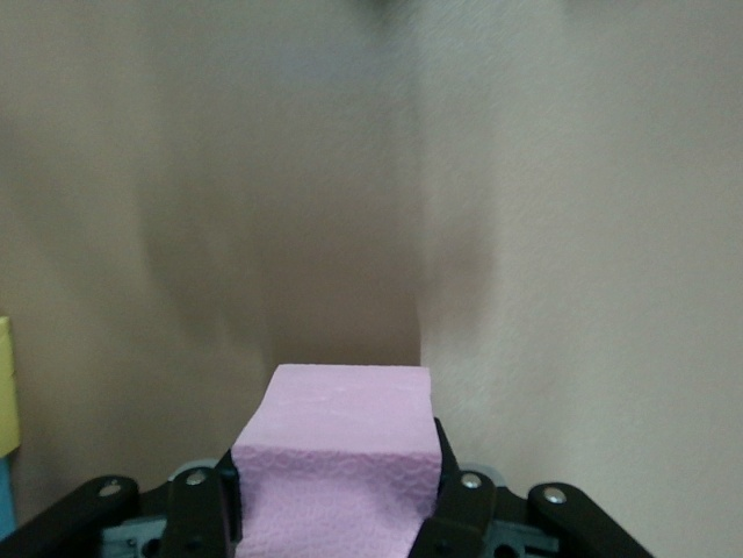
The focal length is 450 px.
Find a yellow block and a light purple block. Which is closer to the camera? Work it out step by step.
Yellow block: pixel (8, 407), depth ≈ 20.8 cm
Light purple block: pixel (337, 456), depth ≈ 11.7 cm
Depths: 11.7 < 20.8
Answer: light purple block
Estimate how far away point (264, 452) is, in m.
0.119
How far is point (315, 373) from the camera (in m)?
0.164
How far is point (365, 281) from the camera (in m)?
0.189
